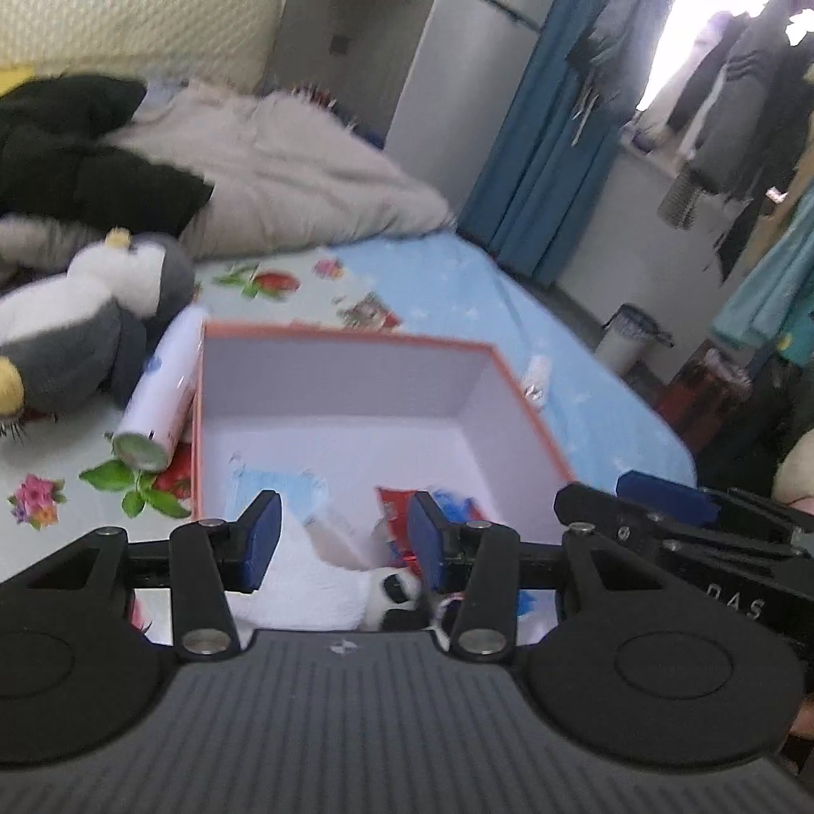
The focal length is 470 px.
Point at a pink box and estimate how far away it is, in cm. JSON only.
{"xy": [365, 411], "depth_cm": 51.7}
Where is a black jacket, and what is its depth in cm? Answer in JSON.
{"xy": [25, 154], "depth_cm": 44.1}
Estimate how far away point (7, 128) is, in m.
0.46
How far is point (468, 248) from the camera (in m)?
0.97
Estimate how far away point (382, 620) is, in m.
0.31
